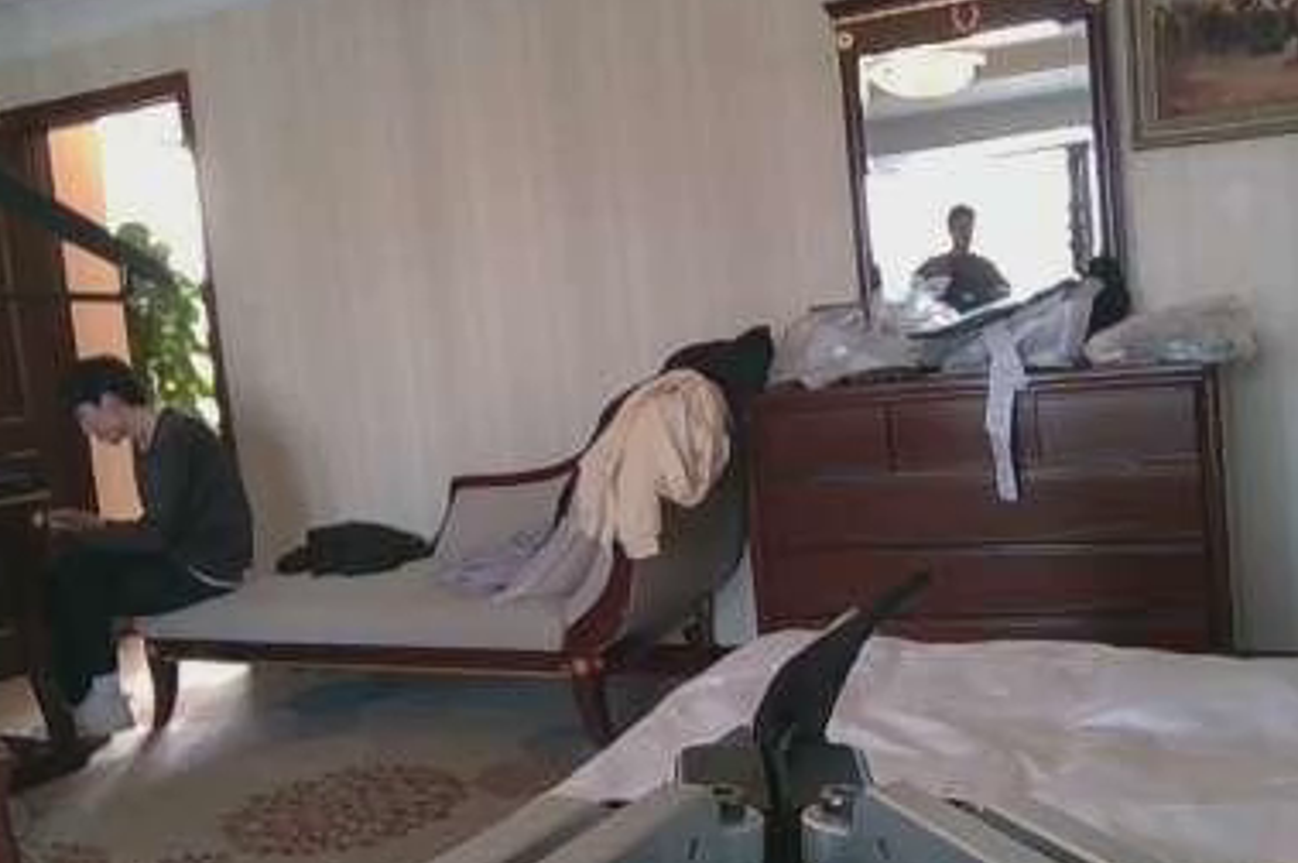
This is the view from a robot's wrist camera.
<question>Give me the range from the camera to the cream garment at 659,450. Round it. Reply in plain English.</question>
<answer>The estimated depth of the cream garment at 659,450 from the camera is 3.3 m.</answer>
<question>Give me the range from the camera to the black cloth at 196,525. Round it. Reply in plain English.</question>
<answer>The estimated depth of the black cloth at 196,525 from the camera is 4.0 m.</answer>
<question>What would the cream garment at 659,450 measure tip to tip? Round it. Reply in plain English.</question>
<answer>The overall length of the cream garment at 659,450 works out to 0.5 m.</answer>
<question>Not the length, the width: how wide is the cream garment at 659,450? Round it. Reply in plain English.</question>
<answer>The true width of the cream garment at 659,450 is 0.3 m.</answer>
